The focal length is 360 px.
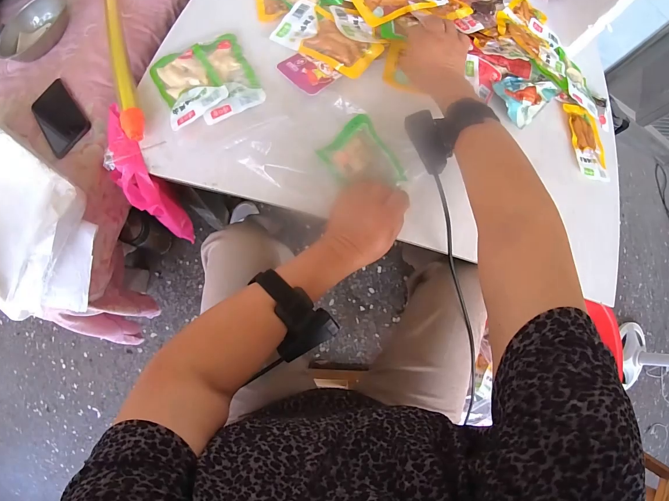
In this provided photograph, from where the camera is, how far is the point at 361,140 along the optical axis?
399mm

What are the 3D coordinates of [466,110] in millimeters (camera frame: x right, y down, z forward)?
(148, -155, 355)

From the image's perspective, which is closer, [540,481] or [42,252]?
[540,481]

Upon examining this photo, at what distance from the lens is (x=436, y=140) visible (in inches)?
14.72

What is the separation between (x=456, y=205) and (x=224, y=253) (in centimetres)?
27.7

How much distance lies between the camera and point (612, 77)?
875 millimetres

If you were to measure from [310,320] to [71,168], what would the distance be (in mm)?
417

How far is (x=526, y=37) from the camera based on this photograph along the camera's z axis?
43.9cm

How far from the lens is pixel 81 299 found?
419mm

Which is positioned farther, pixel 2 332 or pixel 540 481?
pixel 2 332

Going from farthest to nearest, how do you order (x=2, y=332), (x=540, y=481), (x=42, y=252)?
1. (x=2, y=332)
2. (x=42, y=252)
3. (x=540, y=481)

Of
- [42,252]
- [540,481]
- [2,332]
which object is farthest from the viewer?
[2,332]

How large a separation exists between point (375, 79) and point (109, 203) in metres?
0.452

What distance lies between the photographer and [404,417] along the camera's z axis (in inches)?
10.27

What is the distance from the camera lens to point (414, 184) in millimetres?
424

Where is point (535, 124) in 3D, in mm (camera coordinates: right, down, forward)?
(320, -200, 473)

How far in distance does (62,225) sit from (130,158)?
132 mm

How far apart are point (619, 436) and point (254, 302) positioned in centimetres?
30.4

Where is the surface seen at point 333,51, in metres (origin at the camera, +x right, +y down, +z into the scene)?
(0.001, -0.256, 0.405)

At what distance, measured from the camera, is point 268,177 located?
1.326ft

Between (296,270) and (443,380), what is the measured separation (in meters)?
0.249

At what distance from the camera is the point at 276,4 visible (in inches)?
17.26
